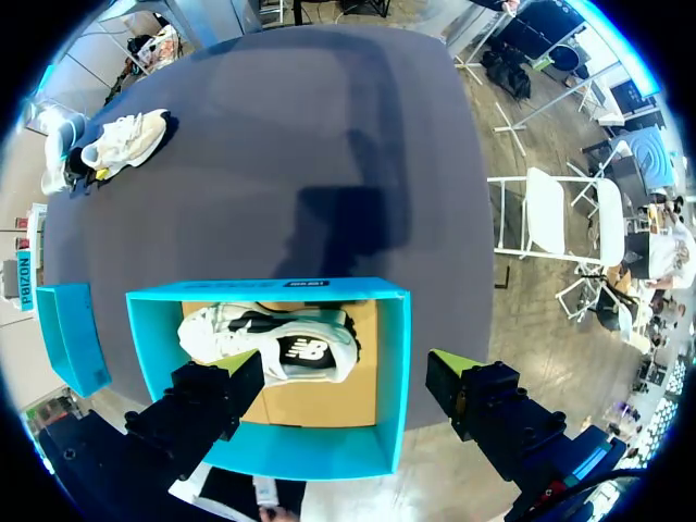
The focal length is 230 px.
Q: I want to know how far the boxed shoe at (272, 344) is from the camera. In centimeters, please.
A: That's 25.0 centimeters.
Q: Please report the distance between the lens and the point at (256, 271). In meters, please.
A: 0.355 meters from the camera.
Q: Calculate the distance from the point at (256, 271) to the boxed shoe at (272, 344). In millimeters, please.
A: About 147 millimeters.
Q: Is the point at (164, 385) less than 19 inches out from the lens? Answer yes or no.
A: Yes
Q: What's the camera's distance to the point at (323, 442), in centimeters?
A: Looks like 32.4 centimeters.
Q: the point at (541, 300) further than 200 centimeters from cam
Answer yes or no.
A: No
